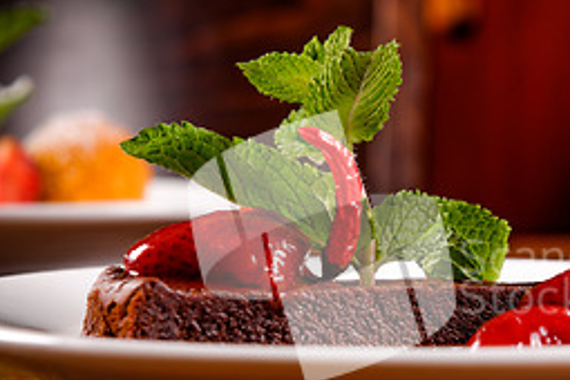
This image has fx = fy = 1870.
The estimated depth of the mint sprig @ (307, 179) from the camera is 14.0 inches.
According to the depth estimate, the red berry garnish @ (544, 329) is 12.8 inches from the camera.
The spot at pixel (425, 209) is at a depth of 14.4 inches.
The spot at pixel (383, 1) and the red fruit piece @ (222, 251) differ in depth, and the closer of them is the red fruit piece @ (222, 251).
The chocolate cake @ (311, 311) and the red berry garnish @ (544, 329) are 2.0 inches apart.
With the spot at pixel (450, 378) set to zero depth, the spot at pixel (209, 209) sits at 3.1 inches.
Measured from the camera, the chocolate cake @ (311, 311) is 13.9 inches away.
